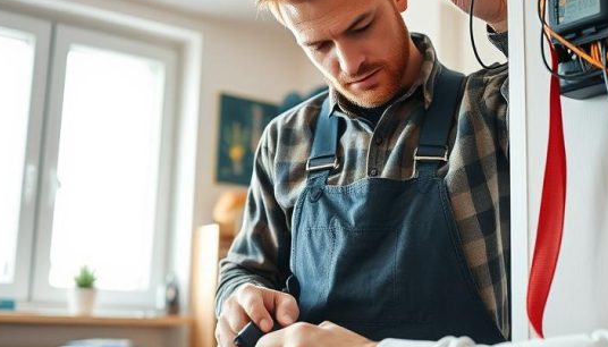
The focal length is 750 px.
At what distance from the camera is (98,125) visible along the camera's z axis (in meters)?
4.13

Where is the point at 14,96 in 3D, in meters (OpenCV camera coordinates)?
(-1.49, -0.39, 3.89)

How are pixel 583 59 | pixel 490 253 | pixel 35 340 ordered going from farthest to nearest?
pixel 35 340
pixel 490 253
pixel 583 59

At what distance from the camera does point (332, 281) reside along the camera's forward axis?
1.16m

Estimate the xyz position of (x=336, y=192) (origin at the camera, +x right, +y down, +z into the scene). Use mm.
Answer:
(53, 31, 1226)

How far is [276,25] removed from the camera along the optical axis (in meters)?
4.64

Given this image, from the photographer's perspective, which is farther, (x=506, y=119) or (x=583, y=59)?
(x=506, y=119)

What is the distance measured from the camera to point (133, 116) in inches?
169

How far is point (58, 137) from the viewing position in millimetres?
3942

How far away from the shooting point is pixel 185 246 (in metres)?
4.10

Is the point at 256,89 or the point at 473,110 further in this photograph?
the point at 256,89

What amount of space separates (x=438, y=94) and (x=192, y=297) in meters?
3.00

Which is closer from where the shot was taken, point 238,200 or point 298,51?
point 238,200

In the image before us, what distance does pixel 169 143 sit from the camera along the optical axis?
14.3ft

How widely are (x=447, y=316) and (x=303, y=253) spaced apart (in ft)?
0.88

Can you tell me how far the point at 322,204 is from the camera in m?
1.24

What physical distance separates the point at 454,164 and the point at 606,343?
571 mm

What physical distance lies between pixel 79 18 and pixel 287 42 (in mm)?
1253

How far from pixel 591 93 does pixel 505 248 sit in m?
0.36

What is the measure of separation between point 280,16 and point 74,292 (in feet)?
8.93

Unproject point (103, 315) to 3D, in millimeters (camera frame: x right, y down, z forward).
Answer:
(-996, 709, 3736)

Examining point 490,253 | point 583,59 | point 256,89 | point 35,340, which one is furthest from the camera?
point 256,89

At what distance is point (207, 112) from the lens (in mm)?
4288
